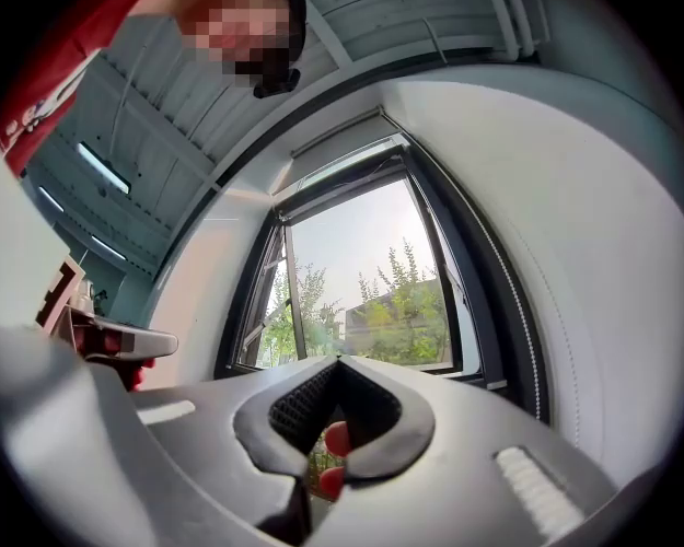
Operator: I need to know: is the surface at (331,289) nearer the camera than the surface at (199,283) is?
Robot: No.
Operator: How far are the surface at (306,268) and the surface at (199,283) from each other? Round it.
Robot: Around 46 cm, point to point.
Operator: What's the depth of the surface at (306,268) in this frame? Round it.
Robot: I'd estimate 80 cm.
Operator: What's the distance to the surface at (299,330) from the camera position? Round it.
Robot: It's roughly 76 cm from the lens.
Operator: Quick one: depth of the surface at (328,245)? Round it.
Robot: Roughly 76 cm.
